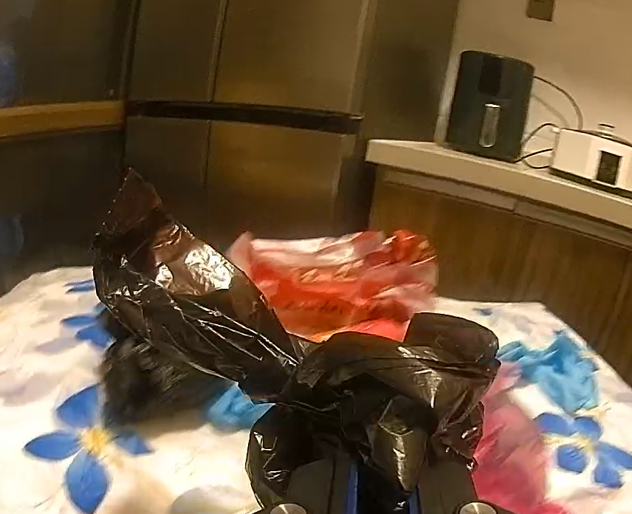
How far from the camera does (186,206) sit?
114.7 centimetres

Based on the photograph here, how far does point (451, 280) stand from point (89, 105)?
3.573ft

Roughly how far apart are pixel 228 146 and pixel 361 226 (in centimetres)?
36.7

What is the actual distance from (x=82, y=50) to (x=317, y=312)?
120.9 centimetres

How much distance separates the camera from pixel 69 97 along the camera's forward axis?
1.138 metres

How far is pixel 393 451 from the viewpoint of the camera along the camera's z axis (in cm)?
8.8

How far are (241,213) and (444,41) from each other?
2.807 ft

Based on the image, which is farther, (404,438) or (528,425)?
(528,425)

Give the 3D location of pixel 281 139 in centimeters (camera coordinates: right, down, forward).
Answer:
(-7.8, -25.5, 97.5)

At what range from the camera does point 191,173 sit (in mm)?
1116

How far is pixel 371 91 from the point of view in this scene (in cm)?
95.3

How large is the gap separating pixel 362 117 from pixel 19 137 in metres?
0.880

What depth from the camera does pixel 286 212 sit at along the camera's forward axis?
101.2 cm

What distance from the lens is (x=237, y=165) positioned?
1042mm

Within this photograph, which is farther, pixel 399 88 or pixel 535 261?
pixel 399 88

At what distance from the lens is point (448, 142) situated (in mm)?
1269

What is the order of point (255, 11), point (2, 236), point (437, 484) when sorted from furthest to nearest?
point (2, 236) → point (255, 11) → point (437, 484)

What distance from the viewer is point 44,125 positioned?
1.032 meters

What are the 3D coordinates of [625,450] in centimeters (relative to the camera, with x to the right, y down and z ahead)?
(25.4, 15.5, 28.8)

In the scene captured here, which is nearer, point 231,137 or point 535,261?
point 535,261

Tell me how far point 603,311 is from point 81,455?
974 millimetres

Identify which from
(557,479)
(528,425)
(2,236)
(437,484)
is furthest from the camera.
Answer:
(2,236)

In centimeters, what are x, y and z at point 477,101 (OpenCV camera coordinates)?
(42.3, -43.6, 114.2)
